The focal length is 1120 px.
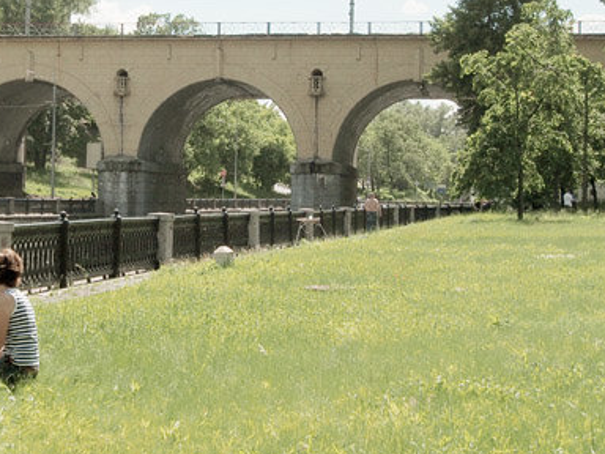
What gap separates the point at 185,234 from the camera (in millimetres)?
25174

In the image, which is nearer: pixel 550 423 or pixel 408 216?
pixel 550 423

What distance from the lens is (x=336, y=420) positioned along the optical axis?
264 inches

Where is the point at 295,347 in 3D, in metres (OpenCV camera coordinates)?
(-0.07, 1.04, 9.73)

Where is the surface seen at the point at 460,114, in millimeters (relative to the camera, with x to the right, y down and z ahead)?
(8254, -5933, 59426)

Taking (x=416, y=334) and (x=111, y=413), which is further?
(x=416, y=334)

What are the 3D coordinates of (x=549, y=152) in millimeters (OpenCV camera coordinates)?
(9876, -3040, 45998)

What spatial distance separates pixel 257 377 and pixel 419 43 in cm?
5339

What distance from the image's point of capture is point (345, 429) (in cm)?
642

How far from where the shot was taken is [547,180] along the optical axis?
50.7m

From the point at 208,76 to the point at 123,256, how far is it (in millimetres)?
40618

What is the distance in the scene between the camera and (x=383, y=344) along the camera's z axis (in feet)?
32.5

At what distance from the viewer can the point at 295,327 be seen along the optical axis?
36.4 feet

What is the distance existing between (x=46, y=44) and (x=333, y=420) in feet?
191

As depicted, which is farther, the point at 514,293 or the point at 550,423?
the point at 514,293

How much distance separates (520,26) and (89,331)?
115ft

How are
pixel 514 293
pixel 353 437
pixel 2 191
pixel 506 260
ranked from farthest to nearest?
pixel 2 191, pixel 506 260, pixel 514 293, pixel 353 437

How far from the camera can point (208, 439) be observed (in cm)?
618

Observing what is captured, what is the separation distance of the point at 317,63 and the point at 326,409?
54.2m

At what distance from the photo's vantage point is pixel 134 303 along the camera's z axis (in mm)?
13261

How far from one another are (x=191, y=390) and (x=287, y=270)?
11.2m

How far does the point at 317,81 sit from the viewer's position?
197 feet

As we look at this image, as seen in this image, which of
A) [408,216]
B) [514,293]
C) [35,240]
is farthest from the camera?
[408,216]
